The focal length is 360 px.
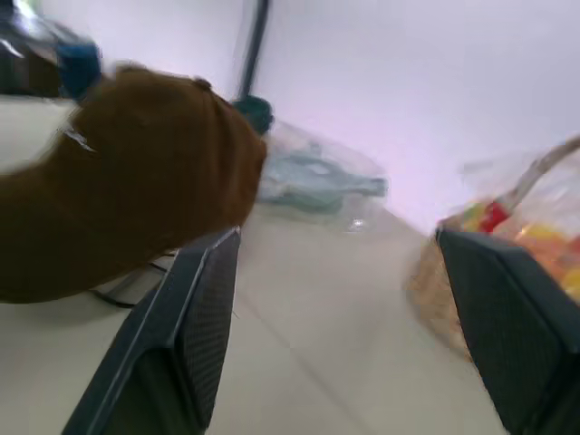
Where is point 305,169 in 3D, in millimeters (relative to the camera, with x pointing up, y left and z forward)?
(76, -33, 578)

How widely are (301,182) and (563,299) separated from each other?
0.48 meters

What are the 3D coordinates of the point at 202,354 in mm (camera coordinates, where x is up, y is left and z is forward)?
(-26, 15, 66)

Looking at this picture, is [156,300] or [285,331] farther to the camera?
[285,331]

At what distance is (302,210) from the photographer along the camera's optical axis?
485 millimetres

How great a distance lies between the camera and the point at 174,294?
0.07 m

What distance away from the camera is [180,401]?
0.06 metres

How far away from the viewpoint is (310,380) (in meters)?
0.26

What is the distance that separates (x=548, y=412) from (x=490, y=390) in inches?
0.62

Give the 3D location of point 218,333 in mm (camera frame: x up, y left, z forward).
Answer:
(-25, 14, 75)

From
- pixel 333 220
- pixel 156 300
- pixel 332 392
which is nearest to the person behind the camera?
pixel 156 300

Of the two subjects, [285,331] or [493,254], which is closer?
[493,254]

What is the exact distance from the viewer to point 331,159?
630mm

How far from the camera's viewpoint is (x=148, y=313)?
2.47 inches

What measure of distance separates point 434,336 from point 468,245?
12.50 inches

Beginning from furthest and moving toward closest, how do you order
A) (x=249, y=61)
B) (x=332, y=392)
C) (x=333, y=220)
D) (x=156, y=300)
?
1. (x=249, y=61)
2. (x=333, y=220)
3. (x=332, y=392)
4. (x=156, y=300)

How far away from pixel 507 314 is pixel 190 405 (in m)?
0.06

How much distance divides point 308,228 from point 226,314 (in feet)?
1.25

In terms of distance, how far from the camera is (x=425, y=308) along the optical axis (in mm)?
392

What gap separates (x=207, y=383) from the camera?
7.0 cm

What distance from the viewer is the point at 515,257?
0.07m

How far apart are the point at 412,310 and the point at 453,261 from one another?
1.049 feet
